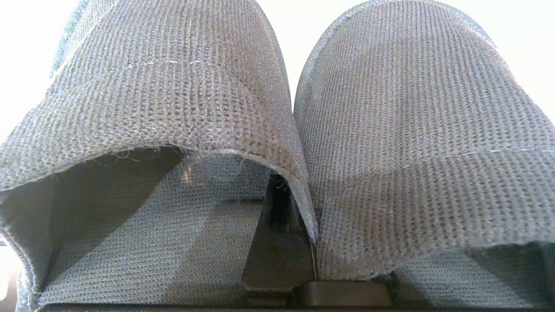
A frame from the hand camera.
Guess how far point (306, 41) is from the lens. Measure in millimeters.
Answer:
467
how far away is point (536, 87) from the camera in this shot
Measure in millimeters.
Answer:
481
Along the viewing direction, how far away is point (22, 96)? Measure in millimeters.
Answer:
492
